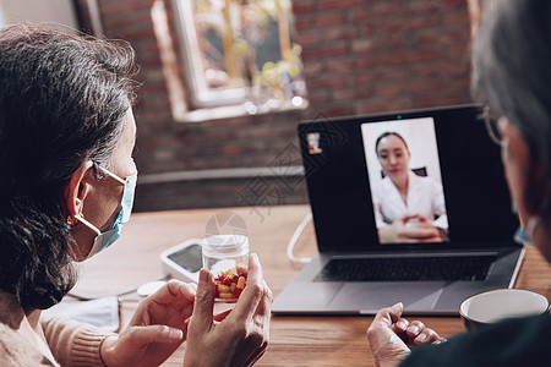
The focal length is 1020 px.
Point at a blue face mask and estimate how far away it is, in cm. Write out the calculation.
Pixel: (119, 220)
Opposite edges: (89, 257), (135, 174)
Size in pixels = √((135 − 89)² + (257 − 174)²) = 95 px
Actual size ≈ 12.2 cm
Distance = focal length × actual size / size in pixels = 1020 × 12.2 / 95 = 131.0 cm
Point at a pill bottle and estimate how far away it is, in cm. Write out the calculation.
Pixel: (227, 264)
Opposite edges: (223, 235), (232, 301)
Size in pixels = √((232 − 223)² + (301 − 235)²) = 67 px
Actual size ≈ 8.5 cm
Distance = focal length × actual size / size in pixels = 1020 × 8.5 / 67 = 129.4 cm
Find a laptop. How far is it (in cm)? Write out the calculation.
Pixel: (367, 215)
Opposite edges: (272, 306), (502, 166)
Size in pixels = √((502 − 272)² + (306 − 166)²) = 269 px
Actual size ≈ 39.3 cm
Distance = focal length × actual size / size in pixels = 1020 × 39.3 / 269 = 149.0 cm
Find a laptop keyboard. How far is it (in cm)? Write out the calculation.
Pixel: (407, 269)
Opposite edges: (314, 279), (490, 266)
Size in pixels = √((490 − 314)² + (279 − 266)²) = 176 px
Actual size ≈ 25.4 cm
Distance = focal length × actual size / size in pixels = 1020 × 25.4 / 176 = 147.2 cm
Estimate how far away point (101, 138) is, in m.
1.233
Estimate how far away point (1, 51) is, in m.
1.183
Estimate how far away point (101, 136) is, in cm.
123.1
